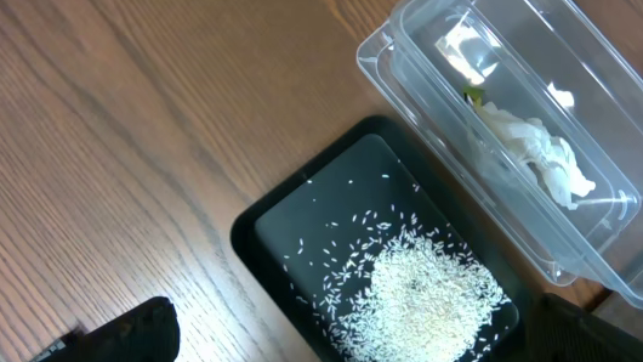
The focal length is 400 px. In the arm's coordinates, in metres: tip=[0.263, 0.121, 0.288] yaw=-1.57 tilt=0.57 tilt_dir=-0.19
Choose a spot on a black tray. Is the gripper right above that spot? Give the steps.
Black tray: pixel (369, 174)
Spot straight below the gripper: (312, 242)
Gap right in the picture ≈ 0.056 m
Gap up in the picture ≈ 0.069 m
Picture right, in the arm's axes = (cos(yaw), sin(yaw)) = (cos(-1.57), sin(-1.57)) = (0.001, -1.000)
Picture up, in the arm's axes = (-sin(yaw), cos(yaw)) = (1.000, 0.001)
Move = gap right × picture right + gap up × picture up = 0.056 × (0.001, -1.000) + 0.069 × (1.000, 0.001) = (0.069, -0.056) m
New position = tip + move = (0.263, 0.121) + (0.069, -0.056) = (0.332, 0.065) m
Length of the move = √(0.069² + (-0.056)²) = 0.089 m
Lined up (within 0.02 m)? 0.089 ≥ 0.02, so no
